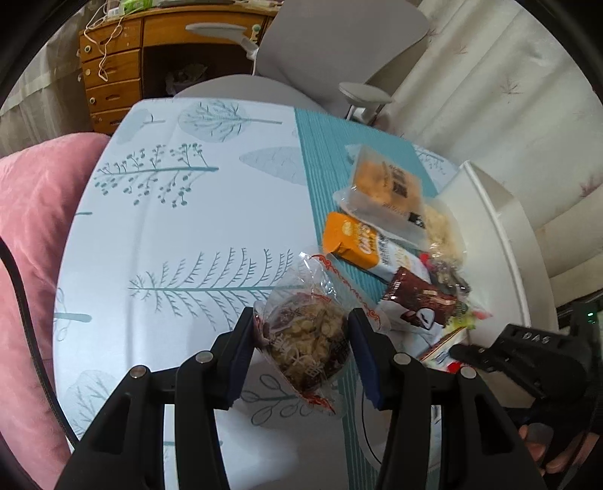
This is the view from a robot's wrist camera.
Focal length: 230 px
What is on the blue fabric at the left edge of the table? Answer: The fabric to the left of the table is pink, not blue, and nothing can be seen resting on it.
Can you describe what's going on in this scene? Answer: A black two-fingered gripper is at a clear wrapped packet with brown, crumbly-looking contents, above a table with a patterned cloth. Several other wrapped snacks lie in a group to the right. A grey chair, a wooden desk with drawers and pale curtains are in the background.
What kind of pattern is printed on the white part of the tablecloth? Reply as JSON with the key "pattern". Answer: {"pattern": "leaves and branches"}
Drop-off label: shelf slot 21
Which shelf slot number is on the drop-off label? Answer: Slot 21
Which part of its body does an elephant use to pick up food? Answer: An elephant picks up food with its trunk.
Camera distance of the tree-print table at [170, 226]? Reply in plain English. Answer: Roughly 16.4 cm from the viewpoint.
